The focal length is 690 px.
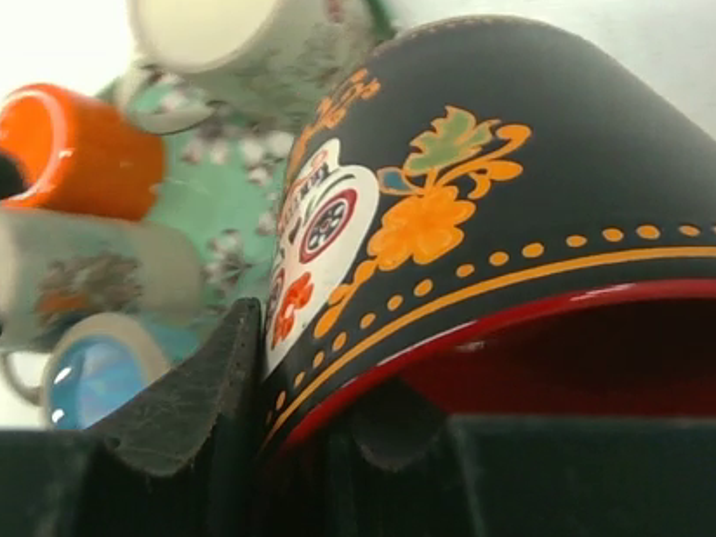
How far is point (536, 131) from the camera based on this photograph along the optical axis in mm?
103

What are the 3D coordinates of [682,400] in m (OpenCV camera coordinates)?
(0.066, 0.027, 0.148)

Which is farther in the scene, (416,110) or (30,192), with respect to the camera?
(30,192)

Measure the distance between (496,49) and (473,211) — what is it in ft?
0.19

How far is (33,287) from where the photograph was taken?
0.32m

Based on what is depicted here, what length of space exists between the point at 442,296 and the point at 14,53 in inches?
22.34

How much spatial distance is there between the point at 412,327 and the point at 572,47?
8.4 centimetres

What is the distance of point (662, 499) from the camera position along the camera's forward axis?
0.03 m

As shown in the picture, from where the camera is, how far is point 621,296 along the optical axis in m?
0.07

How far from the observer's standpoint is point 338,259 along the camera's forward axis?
0.10m

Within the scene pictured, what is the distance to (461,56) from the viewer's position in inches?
5.34

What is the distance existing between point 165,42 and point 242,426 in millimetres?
285

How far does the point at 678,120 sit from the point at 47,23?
537 millimetres

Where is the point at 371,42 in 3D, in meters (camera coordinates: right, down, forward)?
(0.007, -0.131, 0.391)

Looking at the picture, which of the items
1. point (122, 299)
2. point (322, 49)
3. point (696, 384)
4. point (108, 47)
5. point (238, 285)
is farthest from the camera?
point (108, 47)

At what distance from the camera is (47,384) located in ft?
1.09

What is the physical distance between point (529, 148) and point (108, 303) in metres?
0.31

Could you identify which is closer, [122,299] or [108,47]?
[122,299]

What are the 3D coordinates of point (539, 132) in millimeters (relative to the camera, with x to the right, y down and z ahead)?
(27, -20, 103)

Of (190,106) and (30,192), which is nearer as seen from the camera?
(30,192)

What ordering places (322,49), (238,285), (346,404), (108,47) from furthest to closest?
(108,47), (238,285), (322,49), (346,404)

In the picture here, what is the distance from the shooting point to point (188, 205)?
1.474ft

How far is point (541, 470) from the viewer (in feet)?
0.11
